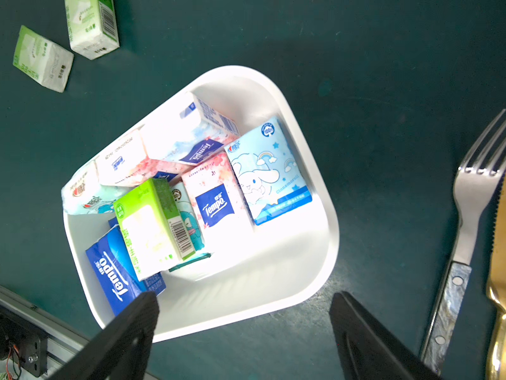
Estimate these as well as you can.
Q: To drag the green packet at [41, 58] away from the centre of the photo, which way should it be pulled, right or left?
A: Left
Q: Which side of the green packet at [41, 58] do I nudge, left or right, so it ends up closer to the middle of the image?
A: Left
